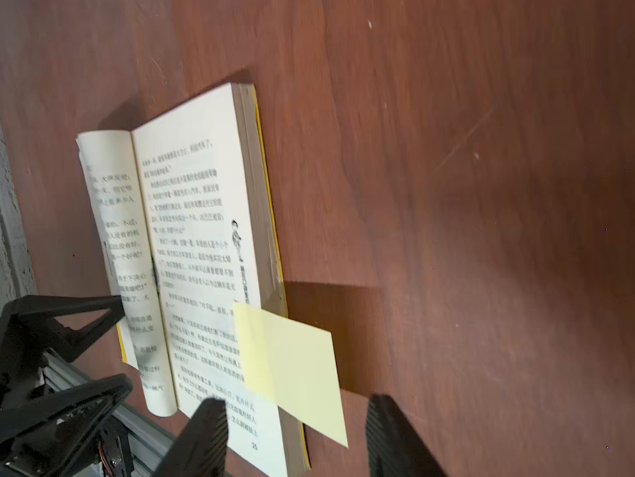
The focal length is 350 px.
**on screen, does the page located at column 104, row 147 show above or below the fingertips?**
Above

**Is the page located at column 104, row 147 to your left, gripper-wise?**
Yes

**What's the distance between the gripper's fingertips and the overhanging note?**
0.096 m

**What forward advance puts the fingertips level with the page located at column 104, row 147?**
0.185 m

